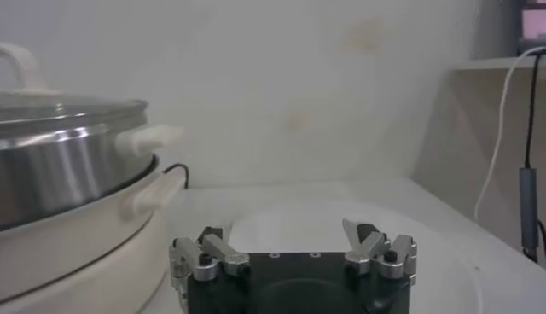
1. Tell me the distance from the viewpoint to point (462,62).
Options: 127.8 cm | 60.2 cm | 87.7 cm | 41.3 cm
60.2 cm
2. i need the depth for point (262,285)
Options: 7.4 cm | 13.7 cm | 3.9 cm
13.7 cm
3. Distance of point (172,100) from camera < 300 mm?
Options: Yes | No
No
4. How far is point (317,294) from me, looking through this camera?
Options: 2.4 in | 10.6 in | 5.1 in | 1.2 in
5.1 in
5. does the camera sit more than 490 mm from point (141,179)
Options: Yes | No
No
